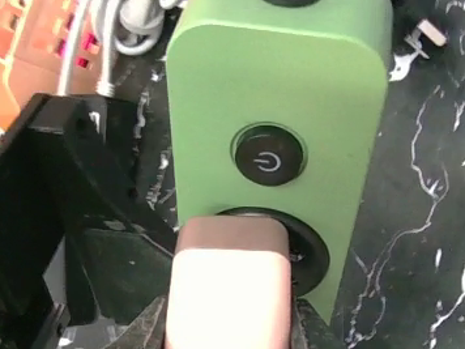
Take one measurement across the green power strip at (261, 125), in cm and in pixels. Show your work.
Real size ≈ 4.4 cm
Opposite edges: (170, 104), (370, 152)
Size in the image = √((370 − 170)² + (152 − 104)²) = 206 px
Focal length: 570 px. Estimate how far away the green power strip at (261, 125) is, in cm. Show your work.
Depth = focal length × real size / size in the image = 570 × 4.4 / 206 = 12.2 cm
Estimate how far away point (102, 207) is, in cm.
19.8
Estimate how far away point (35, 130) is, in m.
0.181
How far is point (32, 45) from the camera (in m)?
0.418
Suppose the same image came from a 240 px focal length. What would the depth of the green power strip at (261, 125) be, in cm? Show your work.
Depth = focal length × real size / size in the image = 240 × 4.4 / 206 = 5.1 cm
